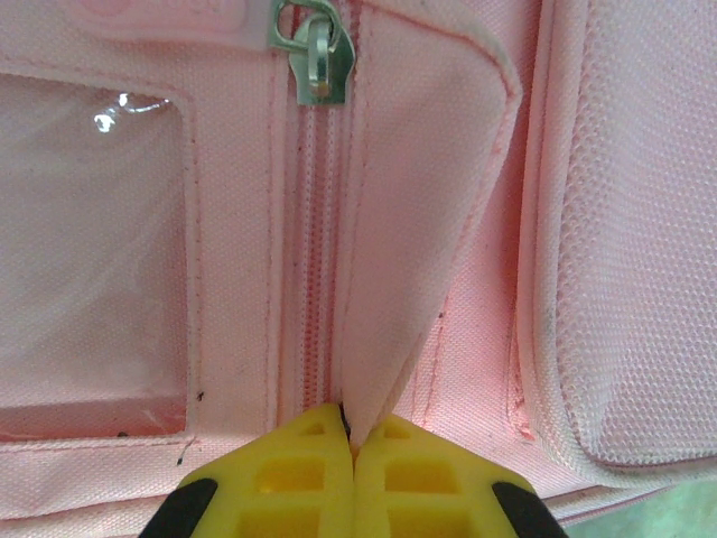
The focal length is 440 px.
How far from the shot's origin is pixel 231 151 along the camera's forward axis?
0.269ft

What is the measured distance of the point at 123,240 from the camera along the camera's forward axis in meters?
0.084

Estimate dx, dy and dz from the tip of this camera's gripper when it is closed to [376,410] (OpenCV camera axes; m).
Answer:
(0.002, -0.008, -0.010)

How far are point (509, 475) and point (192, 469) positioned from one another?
0.224ft

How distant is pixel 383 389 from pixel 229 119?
57 mm

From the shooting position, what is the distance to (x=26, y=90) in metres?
0.075

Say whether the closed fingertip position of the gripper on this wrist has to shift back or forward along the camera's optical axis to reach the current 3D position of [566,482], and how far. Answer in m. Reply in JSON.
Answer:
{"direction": "forward", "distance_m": 0.028}

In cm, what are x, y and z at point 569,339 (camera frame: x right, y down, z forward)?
(4.5, 1.5, 9.2)

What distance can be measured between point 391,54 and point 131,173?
0.052 meters

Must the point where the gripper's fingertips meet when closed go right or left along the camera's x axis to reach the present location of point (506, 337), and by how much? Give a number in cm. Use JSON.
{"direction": "right", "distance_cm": 3.4}

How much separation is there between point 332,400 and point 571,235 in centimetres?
6.1

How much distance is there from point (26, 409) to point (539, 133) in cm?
11.7

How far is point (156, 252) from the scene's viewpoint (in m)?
0.086

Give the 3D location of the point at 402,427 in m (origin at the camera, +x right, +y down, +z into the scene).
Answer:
(0.009, 0.029, 0.081)

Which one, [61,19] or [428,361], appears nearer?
[61,19]

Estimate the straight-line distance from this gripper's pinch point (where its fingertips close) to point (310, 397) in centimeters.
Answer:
1.4

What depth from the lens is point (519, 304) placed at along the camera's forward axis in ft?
0.319

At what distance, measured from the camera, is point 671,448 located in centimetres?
9.8

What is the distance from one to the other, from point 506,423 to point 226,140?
9.2 cm

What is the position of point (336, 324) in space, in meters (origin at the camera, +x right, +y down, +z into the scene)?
(-0.004, 0.011, 0.092)

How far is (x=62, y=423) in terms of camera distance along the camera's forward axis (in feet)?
0.295

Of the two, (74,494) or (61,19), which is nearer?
(61,19)

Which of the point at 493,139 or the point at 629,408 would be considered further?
the point at 629,408

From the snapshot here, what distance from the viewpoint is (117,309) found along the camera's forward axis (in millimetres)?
87

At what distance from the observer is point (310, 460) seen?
72mm
